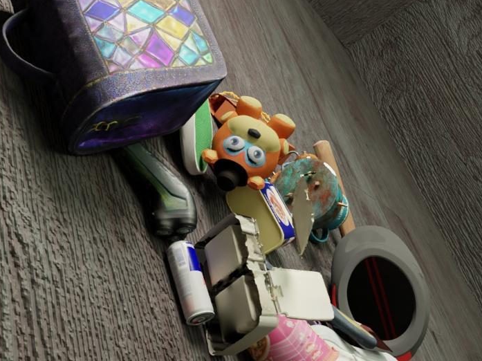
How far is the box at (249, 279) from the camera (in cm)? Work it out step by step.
Opposite edges: (225, 217), (268, 334)
Actual size parallel to the image plane ≈ 14.1 cm
Size in the image = √((268 − 225)² + (334 − 217)²) = 125 px
Focal length ≈ 630 px
Distance = focal length × actual size / size in the image = 630 × 14.1 / 125 = 71.1 cm
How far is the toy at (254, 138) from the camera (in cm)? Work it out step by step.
Opposite edges: (283, 114), (219, 188)
Actual size parallel to the image plane ≈ 14.4 cm
Size in the image = √((283 − 219)² + (188 − 114)²) = 98 px
Distance = focal length × actual size / size in the image = 630 × 14.4 / 98 = 92.6 cm
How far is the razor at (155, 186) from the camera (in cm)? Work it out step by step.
Opposite edges: (137, 142), (184, 238)
Actual size parallel to the image plane ≈ 12.6 cm
Size in the image = √((184 − 137)² + (238 − 142)²) = 107 px
Distance = focal length × actual size / size in the image = 630 × 12.6 / 107 = 74.2 cm
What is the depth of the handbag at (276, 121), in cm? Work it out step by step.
Opposite edges: (212, 94), (296, 152)
Actual size parallel to the image plane ≈ 18.9 cm
Size in the image = √((296 − 212)² + (152 − 94)²) = 102 px
Distance = focal length × actual size / size in the image = 630 × 18.9 / 102 = 116.7 cm
